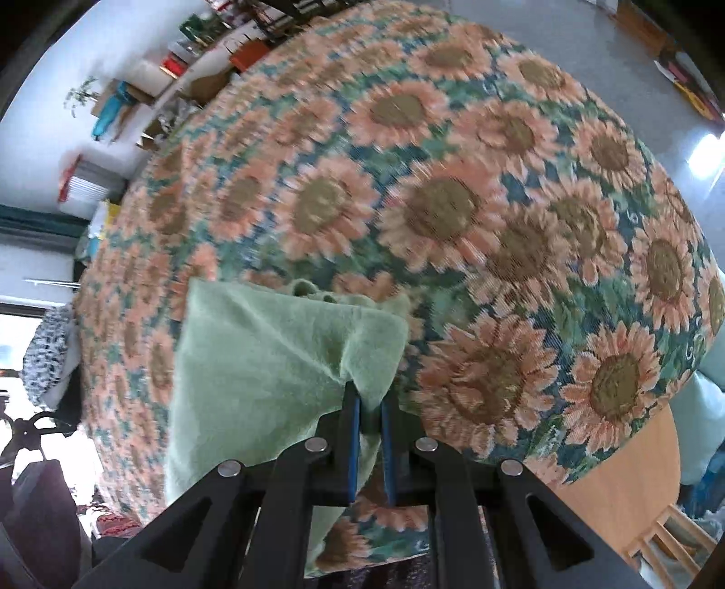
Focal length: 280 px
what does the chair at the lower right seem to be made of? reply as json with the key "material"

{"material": "wood"}

What's the depth to the spot at (378, 203)? Tell me briefly.

It's about 167 mm away.

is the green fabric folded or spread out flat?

folded

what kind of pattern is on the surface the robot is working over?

a sunflower print

In this picture, how far from the camera is the cloth at (254, 376)? Tell me briefly.

144 mm from the camera.

Is the camera closer to the spot at (332, 466) than to the spot at (496, 252)? Write 1 for yes and 0 for no.

1

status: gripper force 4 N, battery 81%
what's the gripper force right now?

4 N

